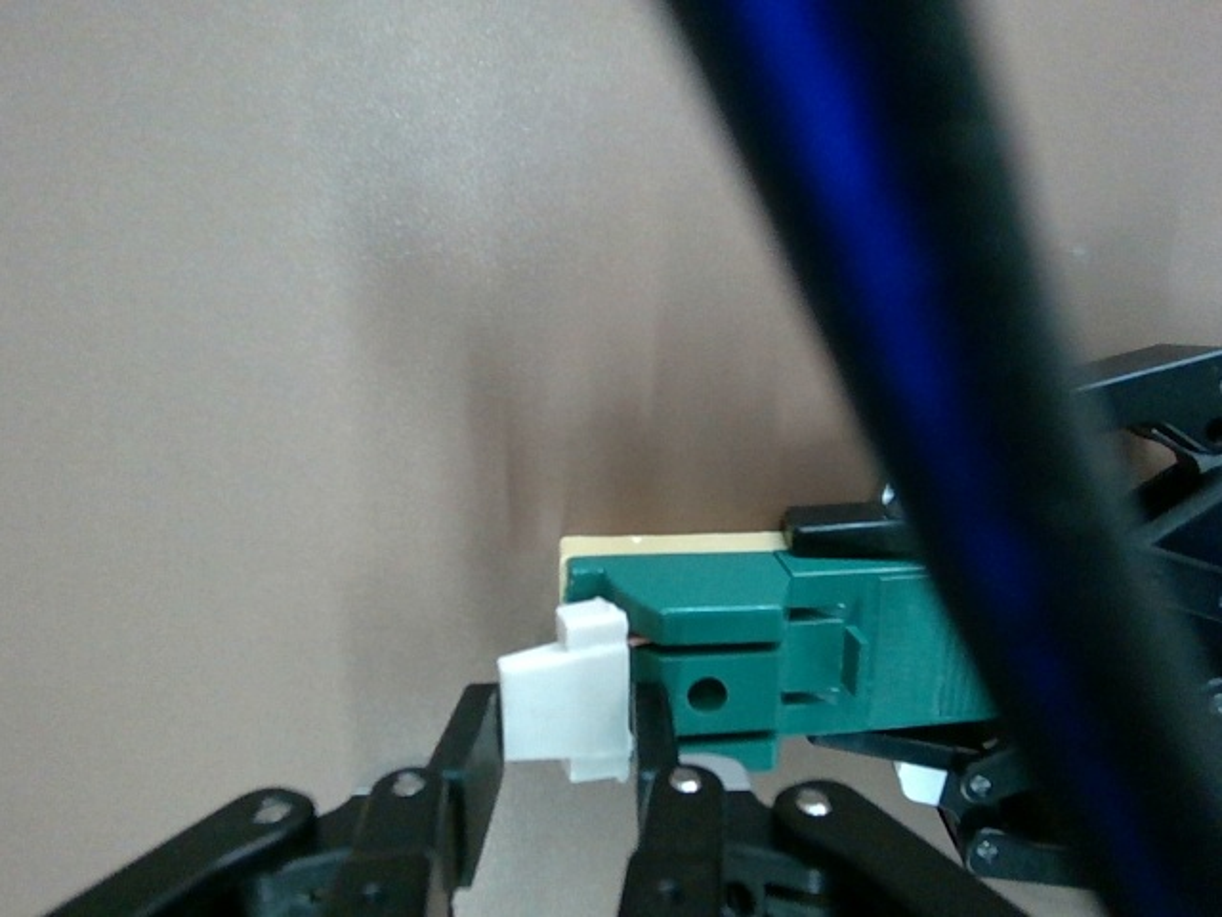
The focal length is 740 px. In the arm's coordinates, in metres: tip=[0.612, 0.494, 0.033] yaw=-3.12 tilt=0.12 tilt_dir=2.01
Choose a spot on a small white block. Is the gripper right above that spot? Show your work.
Small white block: at (566, 696)
Spot straight below the gripper: (567, 730)
Offset right in the picture ≈ 0.000 m
Offset up in the picture ≈ 0.013 m
Picture right, in the arm's axes = (cos(yaw), sin(yaw)) = (cos(-3.12), sin(-3.12)) = (-1.000, -0.022)
Picture up, in the arm's axes = (-sin(yaw), cos(yaw)) = (0.022, -1.000)
Move = offset right × picture right + offset up × picture up = 0.000 × (-1.000, -0.022) + 0.013 × (0.022, -1.000) = (0.000, -0.013) m
Target = tip + move = (0.612, 0.494) + (0.000, -0.013) = (0.612, 0.481) m
Length of the move = √(0.000² + (-0.013)²) = 0.013 m
Lined up (within 0.02 m)? 0.013 < 0.02, so yes
